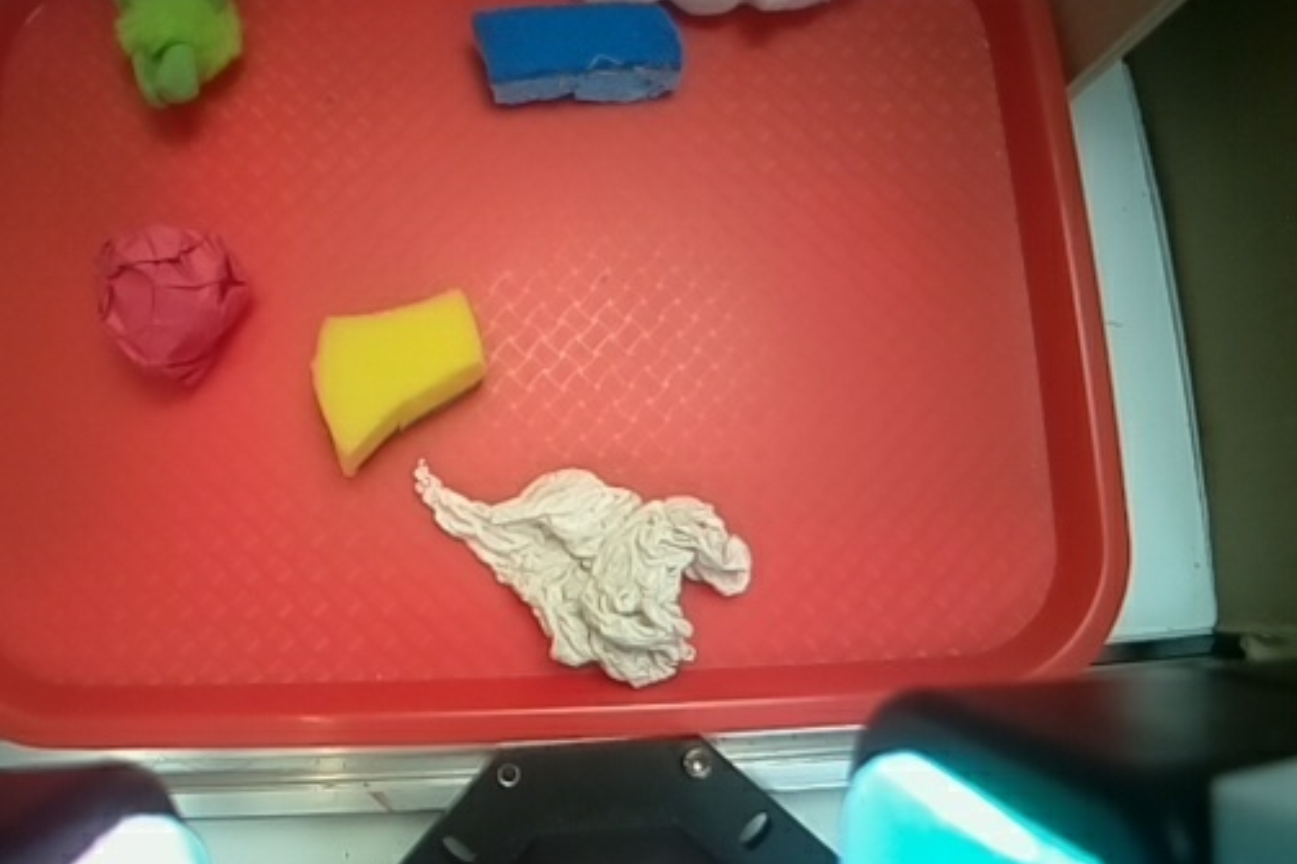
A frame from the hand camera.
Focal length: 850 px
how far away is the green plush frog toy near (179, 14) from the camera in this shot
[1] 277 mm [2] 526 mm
[1]
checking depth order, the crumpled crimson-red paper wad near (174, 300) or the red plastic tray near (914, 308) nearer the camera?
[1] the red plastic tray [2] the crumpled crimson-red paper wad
[2]
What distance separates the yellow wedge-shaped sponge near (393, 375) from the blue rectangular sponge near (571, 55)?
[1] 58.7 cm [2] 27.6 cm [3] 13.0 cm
[3]
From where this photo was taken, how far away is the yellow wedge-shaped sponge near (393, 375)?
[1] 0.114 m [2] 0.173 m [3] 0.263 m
[3]
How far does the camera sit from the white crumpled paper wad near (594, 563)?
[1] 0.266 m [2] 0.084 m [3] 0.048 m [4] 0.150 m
[1]
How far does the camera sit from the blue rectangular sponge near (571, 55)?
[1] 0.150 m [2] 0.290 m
[2]
